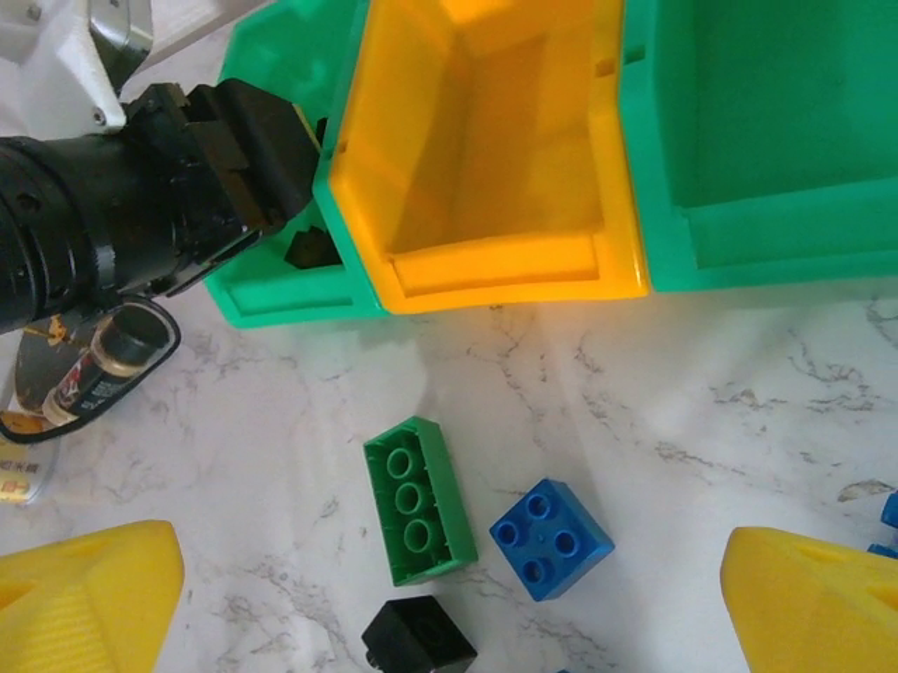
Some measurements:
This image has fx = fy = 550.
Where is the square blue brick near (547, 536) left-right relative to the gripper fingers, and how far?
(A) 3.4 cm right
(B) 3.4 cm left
(A) 3.4 cm right
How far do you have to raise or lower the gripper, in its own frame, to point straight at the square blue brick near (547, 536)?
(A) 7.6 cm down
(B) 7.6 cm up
(A) 7.6 cm down
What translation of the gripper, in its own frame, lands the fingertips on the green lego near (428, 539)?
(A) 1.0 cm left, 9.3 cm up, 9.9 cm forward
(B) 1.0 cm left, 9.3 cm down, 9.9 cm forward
(B) 1.0 cm left, 9.3 cm down, 9.9 cm forward
